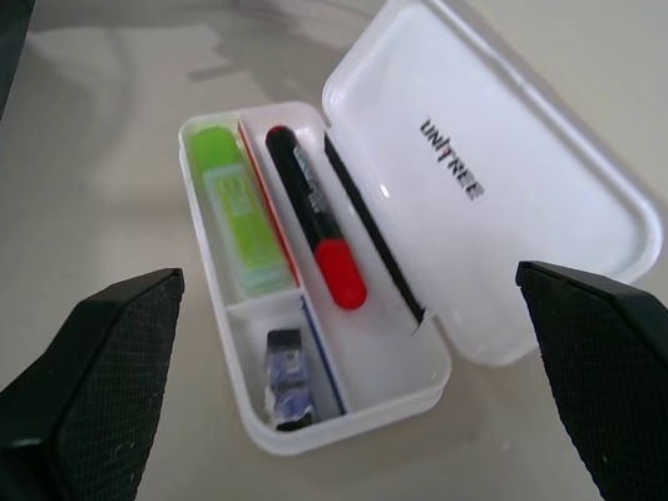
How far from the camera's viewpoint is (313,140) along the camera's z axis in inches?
12.10

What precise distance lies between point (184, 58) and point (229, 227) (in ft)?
0.624

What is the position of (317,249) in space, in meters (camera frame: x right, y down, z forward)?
(-0.008, 0.000, 0.239)

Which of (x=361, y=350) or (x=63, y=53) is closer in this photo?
(x=361, y=350)

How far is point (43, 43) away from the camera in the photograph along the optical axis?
36.6 cm

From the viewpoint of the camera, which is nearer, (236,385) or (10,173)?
(236,385)

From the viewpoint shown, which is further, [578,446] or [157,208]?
[157,208]

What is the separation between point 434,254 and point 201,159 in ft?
0.453

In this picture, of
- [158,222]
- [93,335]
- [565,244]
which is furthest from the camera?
[158,222]

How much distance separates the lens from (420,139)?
0.768 ft

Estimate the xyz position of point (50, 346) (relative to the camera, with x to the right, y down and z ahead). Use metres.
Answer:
(-0.038, 0.013, 0.065)

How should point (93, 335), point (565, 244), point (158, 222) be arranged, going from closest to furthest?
point (93, 335)
point (565, 244)
point (158, 222)

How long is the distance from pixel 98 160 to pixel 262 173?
4.09 inches

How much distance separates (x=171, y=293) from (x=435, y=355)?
0.146m

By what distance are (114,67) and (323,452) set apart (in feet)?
1.023

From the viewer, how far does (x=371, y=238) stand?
0.256m

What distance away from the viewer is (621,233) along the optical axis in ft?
0.533

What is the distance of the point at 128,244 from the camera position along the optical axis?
0.834 feet

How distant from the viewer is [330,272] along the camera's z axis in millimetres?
233

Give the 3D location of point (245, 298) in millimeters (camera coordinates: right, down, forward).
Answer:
(-43, 23, 236)

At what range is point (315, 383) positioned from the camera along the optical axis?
0.205 metres

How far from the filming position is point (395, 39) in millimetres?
254
